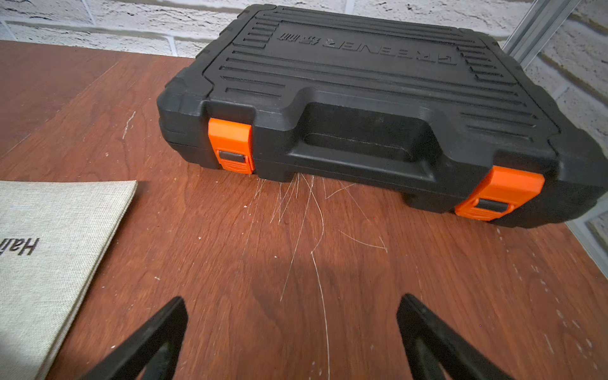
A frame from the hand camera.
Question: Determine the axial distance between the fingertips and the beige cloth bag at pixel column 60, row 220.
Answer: Around 0.086 metres to go.

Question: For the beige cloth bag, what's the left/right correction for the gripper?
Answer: Just about 0.201 metres left.

